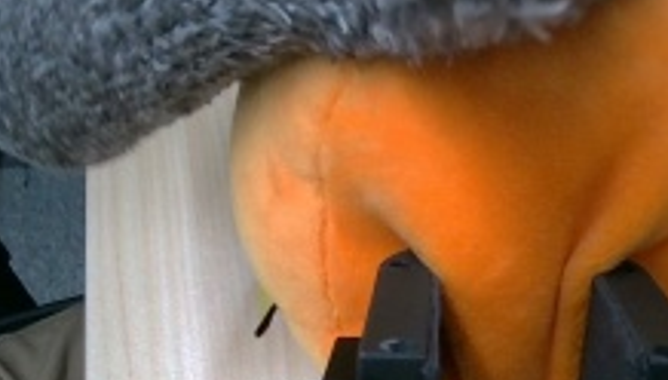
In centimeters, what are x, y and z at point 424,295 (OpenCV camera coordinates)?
(1.1, 1.3, 8.2)

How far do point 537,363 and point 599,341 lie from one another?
0.011 m

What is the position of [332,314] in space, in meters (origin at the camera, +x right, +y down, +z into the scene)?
(0.000, 0.022, 0.117)

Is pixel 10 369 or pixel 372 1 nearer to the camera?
pixel 372 1

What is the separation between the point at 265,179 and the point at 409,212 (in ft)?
0.088

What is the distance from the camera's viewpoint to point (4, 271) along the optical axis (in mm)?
475

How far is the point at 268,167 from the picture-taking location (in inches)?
4.48

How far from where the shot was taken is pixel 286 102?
0.106m

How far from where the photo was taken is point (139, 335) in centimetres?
20.9

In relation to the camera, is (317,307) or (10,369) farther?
(10,369)

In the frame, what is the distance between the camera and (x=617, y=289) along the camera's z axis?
0.260ft

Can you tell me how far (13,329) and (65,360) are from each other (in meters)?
0.171

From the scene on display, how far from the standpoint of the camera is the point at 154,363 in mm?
202

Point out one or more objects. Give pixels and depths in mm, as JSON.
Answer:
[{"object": "orange toy", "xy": [559, 142], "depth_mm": 93}]

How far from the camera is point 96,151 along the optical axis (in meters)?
0.138

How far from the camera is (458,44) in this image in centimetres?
8.5

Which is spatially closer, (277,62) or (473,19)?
(473,19)
